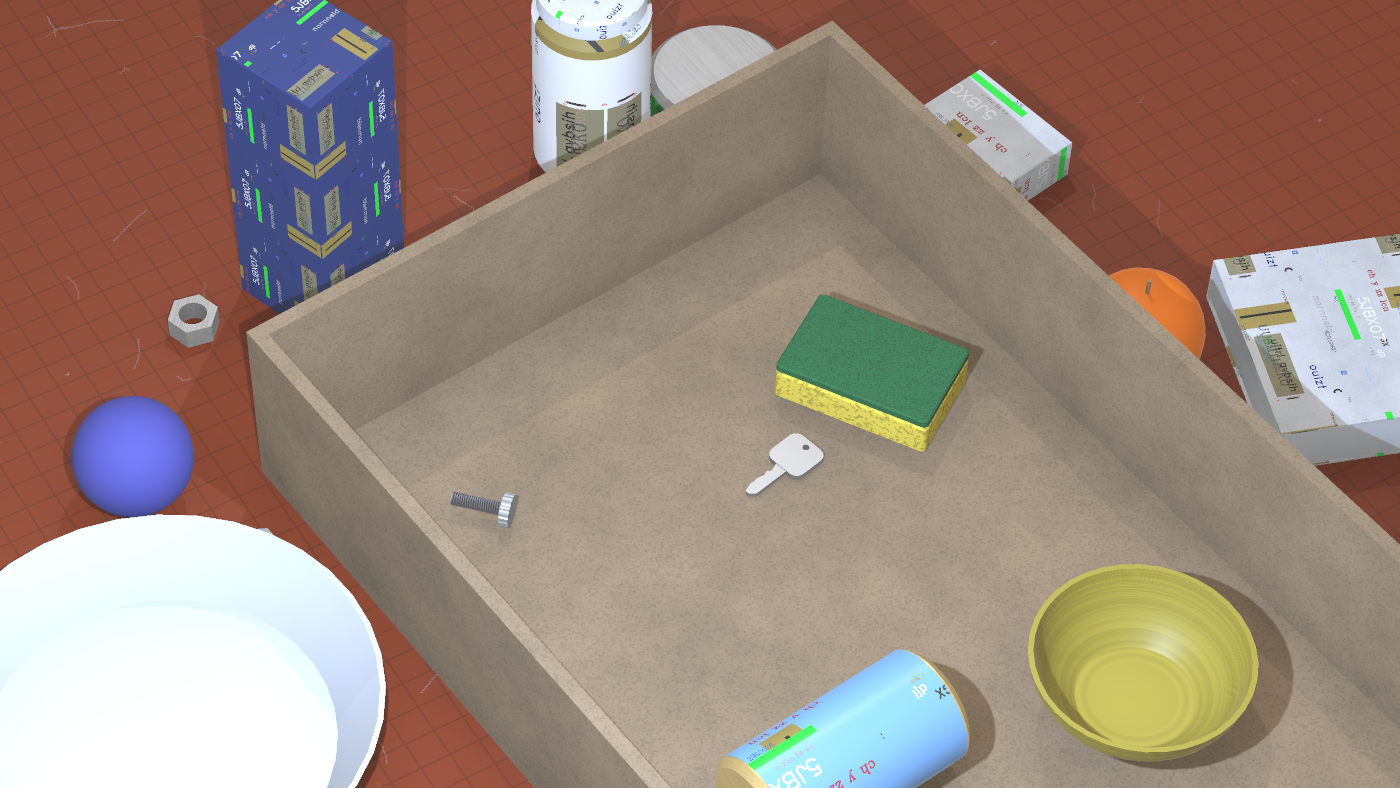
[INFO] pixel (x=314, y=602) depth estimate: 6.5 ft.
[INFO] the bowl at pixel (x=1142, y=662) depth (from camera): 6.6 ft.
[INFO] d(the key at pixel (x=788, y=462), the bolt at pixel (x=489, y=506)): 0.6 ft.
[INFO] viewer distance to the sponge at pixel (x=871, y=372): 6.9 ft.
[INFO] the key at pixel (x=788, y=462) range from camera: 6.8 ft.
